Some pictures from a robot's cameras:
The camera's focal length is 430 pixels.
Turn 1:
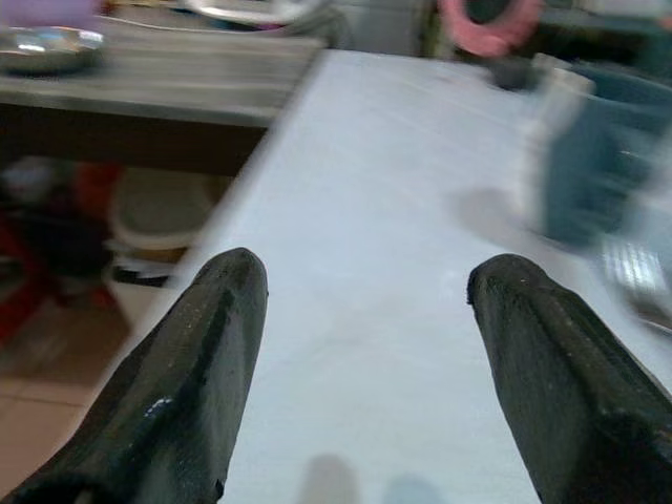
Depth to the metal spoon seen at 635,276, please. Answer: around 0.265 m
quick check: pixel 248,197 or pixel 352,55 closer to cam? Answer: pixel 248,197
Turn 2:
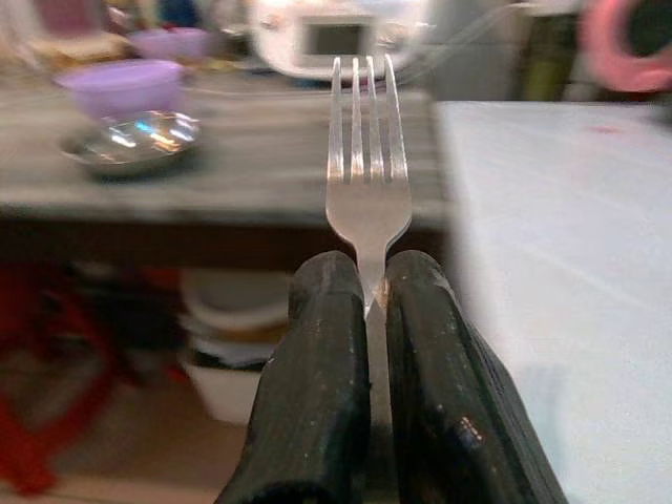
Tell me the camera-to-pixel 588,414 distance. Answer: around 0.178 m
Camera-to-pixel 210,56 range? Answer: around 0.901 m
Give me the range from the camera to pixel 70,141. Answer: around 0.434 m
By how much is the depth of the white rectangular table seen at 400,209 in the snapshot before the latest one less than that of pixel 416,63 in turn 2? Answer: 0.352 m
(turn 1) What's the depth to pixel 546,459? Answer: around 0.069 m
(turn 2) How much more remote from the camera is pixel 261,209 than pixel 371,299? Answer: around 0.267 m
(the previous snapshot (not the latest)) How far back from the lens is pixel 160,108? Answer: around 0.485 m
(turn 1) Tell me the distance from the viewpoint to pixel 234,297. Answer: around 0.077 m
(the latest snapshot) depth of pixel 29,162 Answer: around 0.464 m
